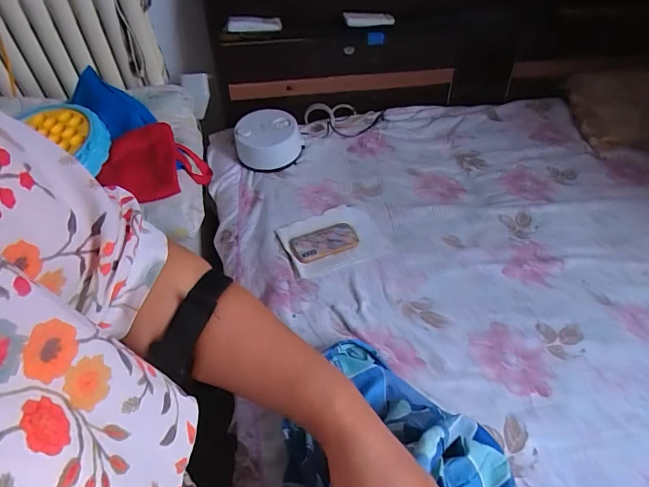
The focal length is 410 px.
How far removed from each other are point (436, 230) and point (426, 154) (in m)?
0.364

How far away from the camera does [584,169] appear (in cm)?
131.0

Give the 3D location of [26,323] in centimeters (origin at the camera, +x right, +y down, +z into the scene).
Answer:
(-13.0, 3.5, 17.8)

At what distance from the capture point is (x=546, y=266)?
104.5 centimetres

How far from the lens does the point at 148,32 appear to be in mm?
1101

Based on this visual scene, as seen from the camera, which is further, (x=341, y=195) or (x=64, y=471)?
(x=341, y=195)

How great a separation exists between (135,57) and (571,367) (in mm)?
1338

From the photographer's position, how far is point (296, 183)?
1.211 metres

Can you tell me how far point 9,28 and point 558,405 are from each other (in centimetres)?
156.7

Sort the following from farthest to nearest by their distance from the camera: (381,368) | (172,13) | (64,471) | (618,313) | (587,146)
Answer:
1. (587,146)
2. (172,13)
3. (618,313)
4. (381,368)
5. (64,471)

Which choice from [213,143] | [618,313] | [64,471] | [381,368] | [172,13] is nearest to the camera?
[64,471]

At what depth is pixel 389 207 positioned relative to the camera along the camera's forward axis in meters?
1.174

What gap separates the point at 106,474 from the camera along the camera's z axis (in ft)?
0.626

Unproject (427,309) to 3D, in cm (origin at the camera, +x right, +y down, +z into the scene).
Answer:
(24.2, 15.5, 95.3)

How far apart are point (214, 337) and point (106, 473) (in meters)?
0.111

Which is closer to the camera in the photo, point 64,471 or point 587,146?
point 64,471

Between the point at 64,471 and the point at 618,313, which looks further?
the point at 618,313

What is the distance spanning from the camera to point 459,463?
1.829 feet

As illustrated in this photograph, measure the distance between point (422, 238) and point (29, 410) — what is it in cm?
100.1

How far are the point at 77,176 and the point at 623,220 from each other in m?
1.371

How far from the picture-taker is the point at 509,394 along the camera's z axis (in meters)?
0.823

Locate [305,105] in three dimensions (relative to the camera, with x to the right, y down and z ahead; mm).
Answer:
(-62, -462, 1359)

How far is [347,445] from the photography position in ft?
0.889
